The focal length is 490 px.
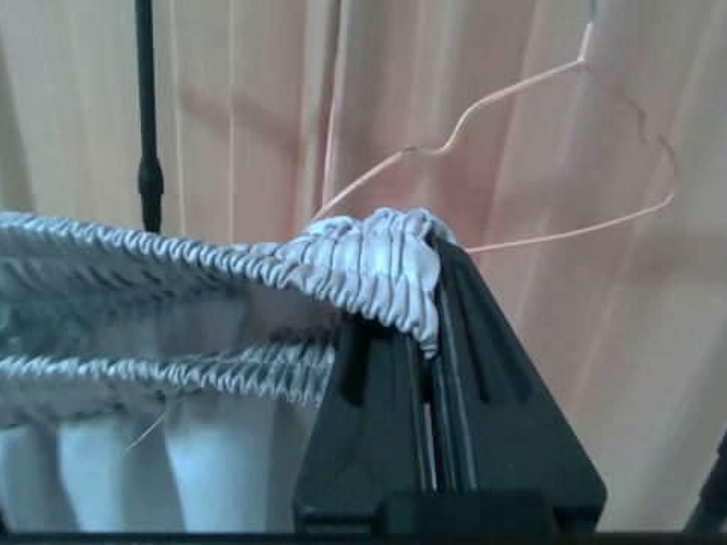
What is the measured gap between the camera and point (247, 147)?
32.15 inches

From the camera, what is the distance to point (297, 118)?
77.7 cm

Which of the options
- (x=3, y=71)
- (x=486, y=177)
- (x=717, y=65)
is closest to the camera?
(x=717, y=65)

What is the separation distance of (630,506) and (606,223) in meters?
0.496

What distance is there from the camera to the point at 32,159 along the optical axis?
3.473ft

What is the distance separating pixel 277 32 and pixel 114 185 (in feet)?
1.563

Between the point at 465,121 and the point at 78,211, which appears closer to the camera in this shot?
the point at 465,121

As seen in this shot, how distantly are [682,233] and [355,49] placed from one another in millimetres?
500

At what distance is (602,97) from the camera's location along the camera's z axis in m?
0.582

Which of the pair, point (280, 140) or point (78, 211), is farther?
point (78, 211)

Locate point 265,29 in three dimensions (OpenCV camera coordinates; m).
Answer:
(-0.145, -0.364, 0.732)

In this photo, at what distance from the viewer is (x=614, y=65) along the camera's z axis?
56.4 centimetres

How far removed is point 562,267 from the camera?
2.236ft

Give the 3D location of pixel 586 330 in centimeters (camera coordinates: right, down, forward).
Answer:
(32.6, 8.5, 70.1)

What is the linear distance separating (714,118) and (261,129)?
62.7 cm

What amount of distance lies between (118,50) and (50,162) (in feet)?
1.131

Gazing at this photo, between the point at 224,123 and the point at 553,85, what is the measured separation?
0.505m

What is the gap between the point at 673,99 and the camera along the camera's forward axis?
1.816 ft

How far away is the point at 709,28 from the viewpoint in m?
0.516

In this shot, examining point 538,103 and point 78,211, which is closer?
point 538,103

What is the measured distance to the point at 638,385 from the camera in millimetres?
699

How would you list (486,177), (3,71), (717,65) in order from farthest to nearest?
(3,71), (486,177), (717,65)

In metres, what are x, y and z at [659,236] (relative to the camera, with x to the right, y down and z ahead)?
(0.381, -0.046, 0.613)
